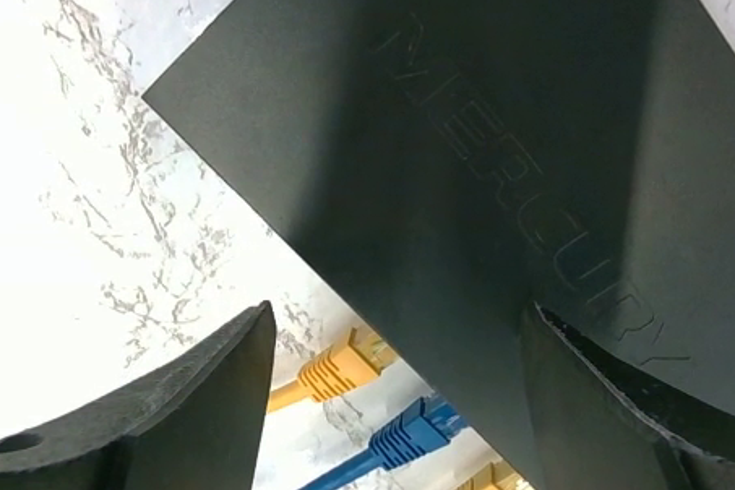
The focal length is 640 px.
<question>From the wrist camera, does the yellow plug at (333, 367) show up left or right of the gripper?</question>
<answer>Left.</answer>
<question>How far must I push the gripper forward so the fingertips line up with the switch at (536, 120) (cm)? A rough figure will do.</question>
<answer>Approx. 2 cm.</answer>
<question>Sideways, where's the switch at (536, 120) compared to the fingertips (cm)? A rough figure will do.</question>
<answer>Right 3 cm.</answer>
